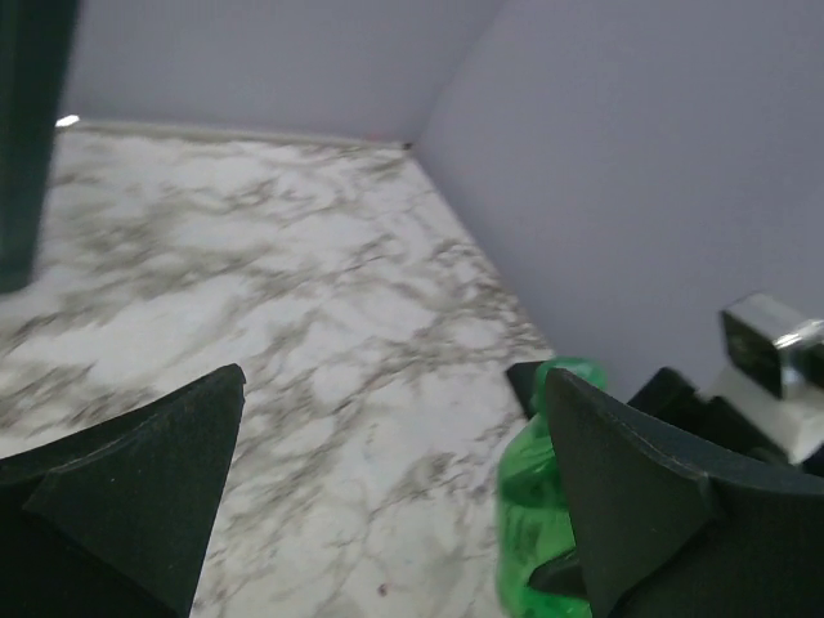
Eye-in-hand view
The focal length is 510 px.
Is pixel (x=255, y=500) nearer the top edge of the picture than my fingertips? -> no
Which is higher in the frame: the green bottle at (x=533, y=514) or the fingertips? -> the fingertips
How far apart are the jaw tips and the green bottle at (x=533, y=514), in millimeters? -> 145
